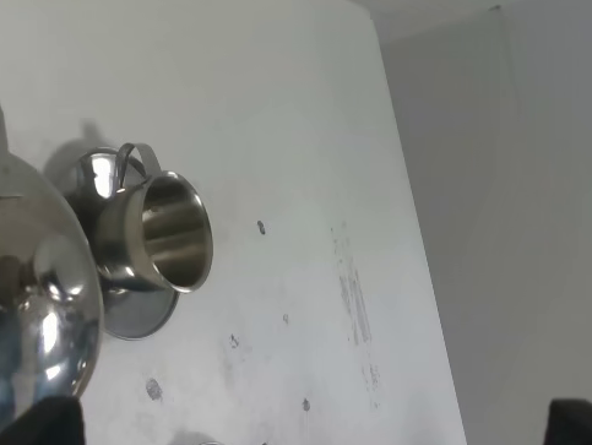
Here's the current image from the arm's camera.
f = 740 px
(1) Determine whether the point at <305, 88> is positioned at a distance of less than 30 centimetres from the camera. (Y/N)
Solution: N.
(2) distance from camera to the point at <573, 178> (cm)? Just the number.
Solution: 115.1
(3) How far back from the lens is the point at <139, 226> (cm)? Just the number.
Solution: 31.1
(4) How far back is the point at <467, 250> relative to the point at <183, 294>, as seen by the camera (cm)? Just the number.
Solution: 82.6
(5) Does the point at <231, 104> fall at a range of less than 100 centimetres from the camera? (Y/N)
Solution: Y.
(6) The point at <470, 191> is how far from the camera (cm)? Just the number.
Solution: 121.0
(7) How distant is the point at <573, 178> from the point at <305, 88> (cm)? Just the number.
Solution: 67.8
